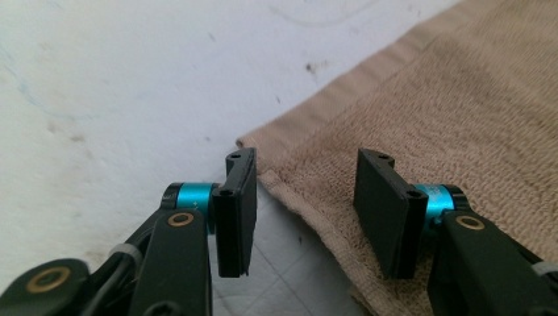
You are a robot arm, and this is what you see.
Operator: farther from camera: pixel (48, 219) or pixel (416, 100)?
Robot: pixel (416, 100)
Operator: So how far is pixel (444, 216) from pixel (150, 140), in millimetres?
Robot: 115 mm
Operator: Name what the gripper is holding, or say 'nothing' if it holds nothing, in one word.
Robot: Nothing
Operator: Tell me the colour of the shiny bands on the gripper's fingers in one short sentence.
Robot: The shiny bands on the gripper's fingers are bright blue.
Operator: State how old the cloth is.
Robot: The photo doesn't show how old the cloth is.
